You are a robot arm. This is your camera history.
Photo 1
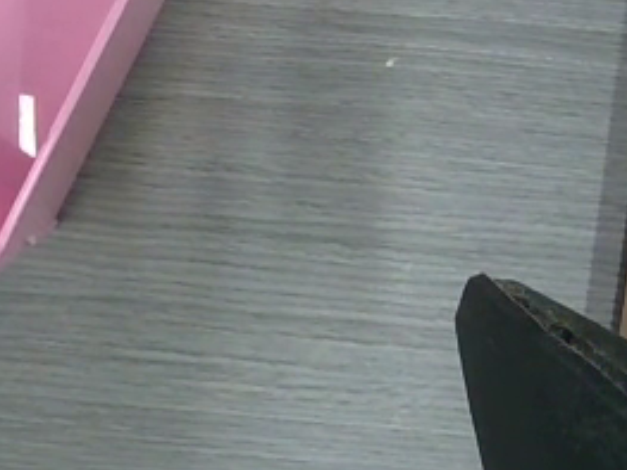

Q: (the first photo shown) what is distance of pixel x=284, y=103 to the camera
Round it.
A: 11 in.
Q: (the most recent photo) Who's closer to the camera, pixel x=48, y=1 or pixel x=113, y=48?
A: Pixel x=113, y=48.
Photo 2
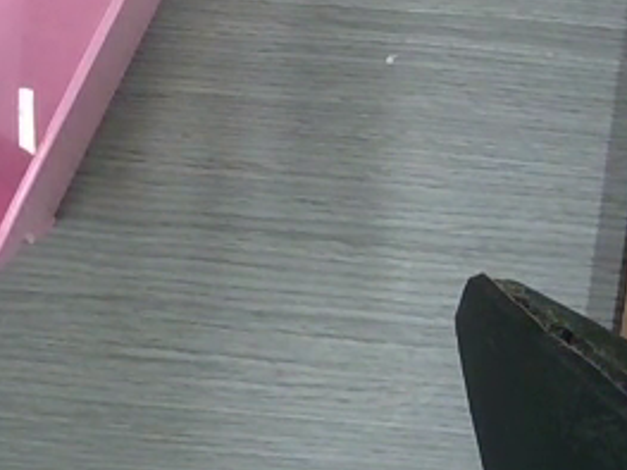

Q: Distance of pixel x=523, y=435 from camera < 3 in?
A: Nope.
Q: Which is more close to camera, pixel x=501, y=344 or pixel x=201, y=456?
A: Pixel x=501, y=344.
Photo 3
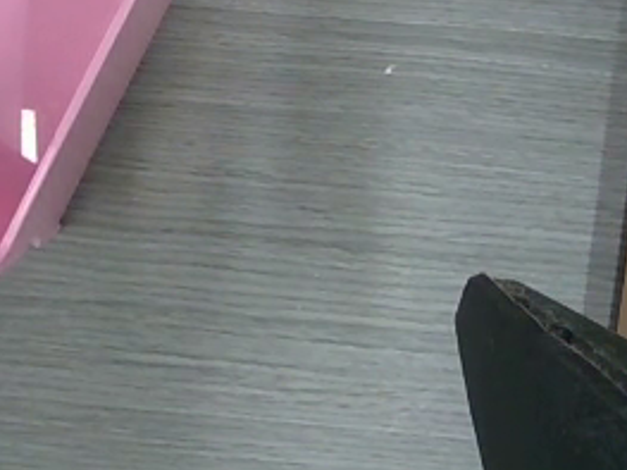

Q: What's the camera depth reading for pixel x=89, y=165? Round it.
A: 11 in.
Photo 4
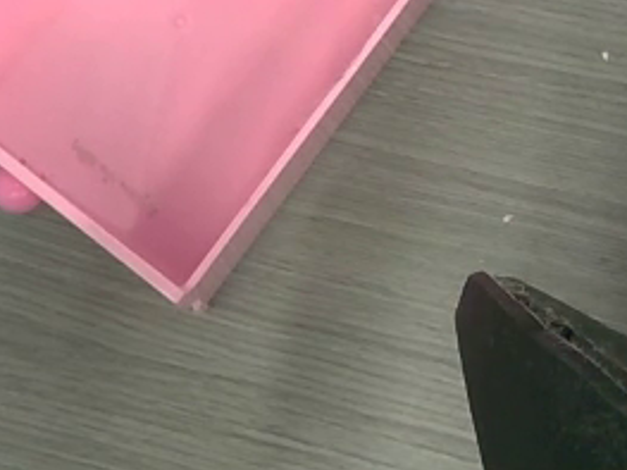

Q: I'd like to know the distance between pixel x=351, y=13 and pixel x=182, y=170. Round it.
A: 3 in.
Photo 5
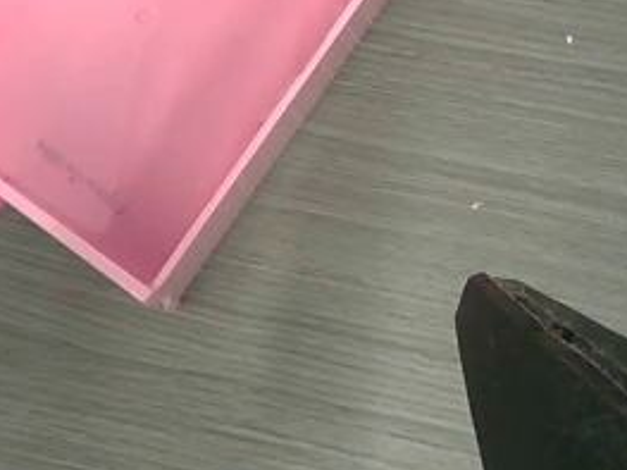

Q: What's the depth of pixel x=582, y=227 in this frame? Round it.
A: 14 in.
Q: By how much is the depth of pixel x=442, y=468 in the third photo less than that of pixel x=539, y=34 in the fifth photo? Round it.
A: 2 in.
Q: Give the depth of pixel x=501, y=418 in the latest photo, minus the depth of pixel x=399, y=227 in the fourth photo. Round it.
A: -8 in.
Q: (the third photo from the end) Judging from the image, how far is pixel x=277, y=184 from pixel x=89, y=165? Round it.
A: 2 in.
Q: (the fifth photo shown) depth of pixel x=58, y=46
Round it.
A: 14 in.
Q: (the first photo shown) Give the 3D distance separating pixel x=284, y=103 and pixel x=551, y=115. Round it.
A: 3 in.
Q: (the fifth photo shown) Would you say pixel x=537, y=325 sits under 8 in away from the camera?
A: Yep.
